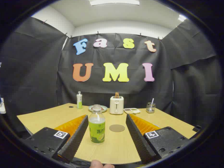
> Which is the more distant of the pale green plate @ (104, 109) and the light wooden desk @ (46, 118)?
the pale green plate
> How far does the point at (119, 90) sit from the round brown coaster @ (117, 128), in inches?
23.0 inches
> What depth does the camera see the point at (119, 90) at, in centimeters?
92.9 centimeters
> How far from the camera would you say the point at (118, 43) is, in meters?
1.004 meters
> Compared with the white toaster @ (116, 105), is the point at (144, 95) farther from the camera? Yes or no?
yes
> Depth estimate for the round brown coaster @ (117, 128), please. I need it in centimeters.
38.3 centimeters
